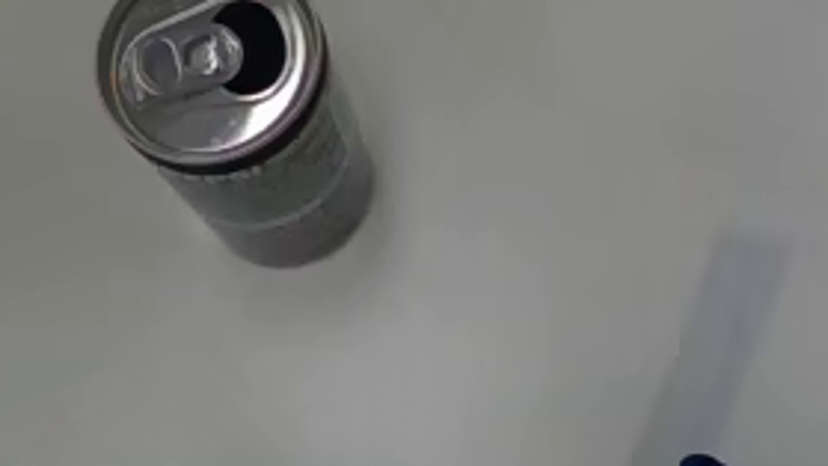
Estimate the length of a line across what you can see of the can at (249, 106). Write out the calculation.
True size ≈ 4.5 cm
Opposite edges: (153, 164), (329, 59)
Size in the image = √((329 - 153)² + (164 - 59)²) = 205 px
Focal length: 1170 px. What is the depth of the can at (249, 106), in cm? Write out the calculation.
Distance from the camera = focal length × true size / size in the image = 1170 × 4.5 / 205 = 25.7 cm
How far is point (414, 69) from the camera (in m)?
0.359
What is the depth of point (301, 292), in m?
0.346
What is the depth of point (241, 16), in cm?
26.3
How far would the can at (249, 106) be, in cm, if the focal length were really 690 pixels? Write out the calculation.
Distance from the camera = focal length × true size / size in the image = 690 × 4.5 / 205 = 15.1 cm
